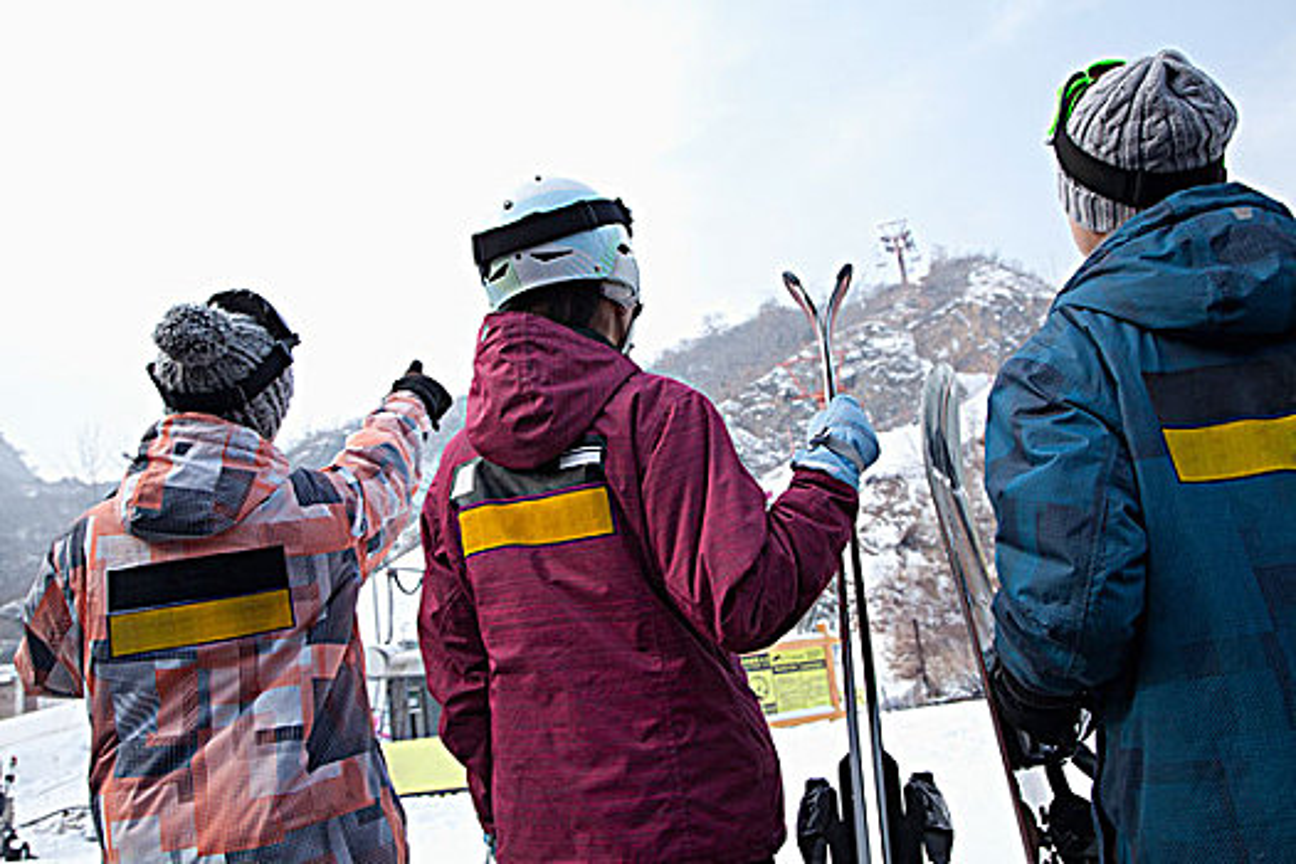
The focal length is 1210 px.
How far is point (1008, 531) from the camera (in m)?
1.410
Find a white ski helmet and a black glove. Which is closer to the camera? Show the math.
White ski helmet: at (556, 243), depth: about 176.2 cm
Black glove: at (1035, 719), depth: about 158.5 cm
Compare the depths: 158.5 < 176.2
Closer to the camera: black glove
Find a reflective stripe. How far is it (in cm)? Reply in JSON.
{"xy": [198, 623], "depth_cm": 182.1}
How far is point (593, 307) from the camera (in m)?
1.756
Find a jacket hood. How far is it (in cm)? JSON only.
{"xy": [536, 388], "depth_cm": 155.9}
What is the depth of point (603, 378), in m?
1.590
